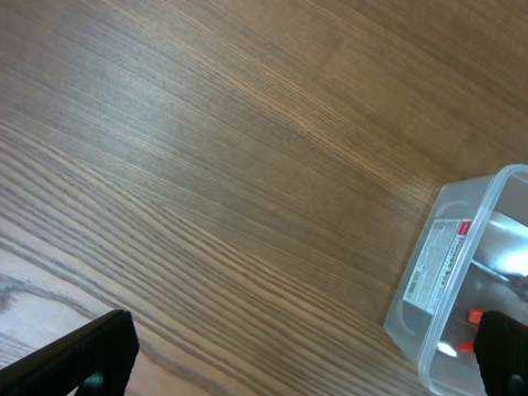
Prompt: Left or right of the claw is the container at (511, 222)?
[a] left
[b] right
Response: b

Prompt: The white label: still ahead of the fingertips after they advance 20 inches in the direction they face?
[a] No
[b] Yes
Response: a

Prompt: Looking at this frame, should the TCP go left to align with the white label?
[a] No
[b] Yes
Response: a

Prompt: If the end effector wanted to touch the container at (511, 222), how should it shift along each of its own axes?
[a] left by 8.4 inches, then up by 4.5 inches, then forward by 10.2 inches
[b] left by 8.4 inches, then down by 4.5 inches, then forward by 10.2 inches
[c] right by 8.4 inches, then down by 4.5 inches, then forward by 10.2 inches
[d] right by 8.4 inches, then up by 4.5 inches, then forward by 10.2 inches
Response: c

